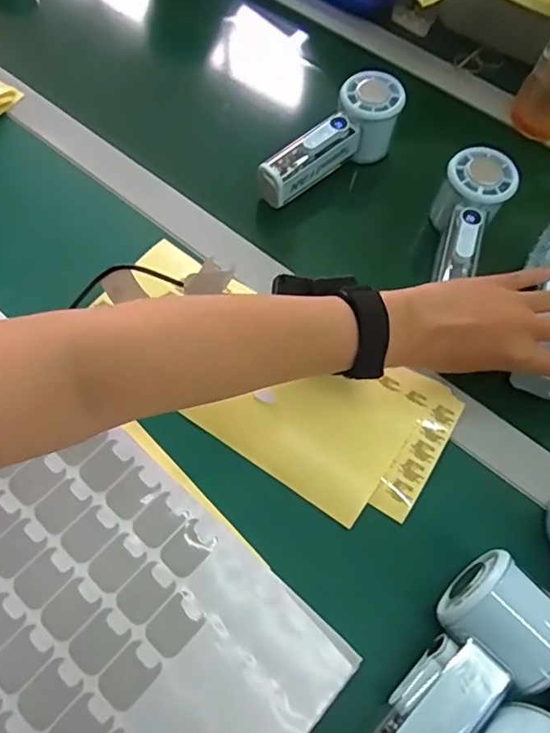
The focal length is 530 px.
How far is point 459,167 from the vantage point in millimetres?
466

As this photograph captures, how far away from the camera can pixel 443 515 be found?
0.37 metres

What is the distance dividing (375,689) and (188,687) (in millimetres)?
114

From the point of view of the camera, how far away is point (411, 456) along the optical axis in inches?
14.99

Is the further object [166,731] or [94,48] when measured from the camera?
[94,48]

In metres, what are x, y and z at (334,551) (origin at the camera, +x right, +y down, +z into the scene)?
(0.042, 0.128, 0.366)

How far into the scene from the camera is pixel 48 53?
5.105 feet

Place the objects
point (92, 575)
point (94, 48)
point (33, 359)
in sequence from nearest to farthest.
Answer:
point (33, 359), point (92, 575), point (94, 48)

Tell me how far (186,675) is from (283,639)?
0.06 metres

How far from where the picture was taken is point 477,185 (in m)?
0.46

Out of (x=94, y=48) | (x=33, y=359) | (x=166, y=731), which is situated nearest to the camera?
(x=33, y=359)

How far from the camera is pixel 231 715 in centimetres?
29.8

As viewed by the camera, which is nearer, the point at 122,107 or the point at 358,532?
the point at 358,532

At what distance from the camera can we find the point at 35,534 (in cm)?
33.3

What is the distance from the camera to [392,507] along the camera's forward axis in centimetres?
36.8

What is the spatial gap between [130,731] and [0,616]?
10.3 cm

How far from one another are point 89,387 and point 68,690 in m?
0.18

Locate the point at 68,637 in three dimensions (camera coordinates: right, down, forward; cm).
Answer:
(-12.5, 16.3, 31.0)

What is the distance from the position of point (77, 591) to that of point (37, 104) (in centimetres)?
47.2

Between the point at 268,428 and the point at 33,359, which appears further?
the point at 268,428

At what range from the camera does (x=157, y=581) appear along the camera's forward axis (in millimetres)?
327

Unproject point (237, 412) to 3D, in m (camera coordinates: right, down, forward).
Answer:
(-0.028, 0.035, 0.392)

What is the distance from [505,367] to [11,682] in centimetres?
37.6
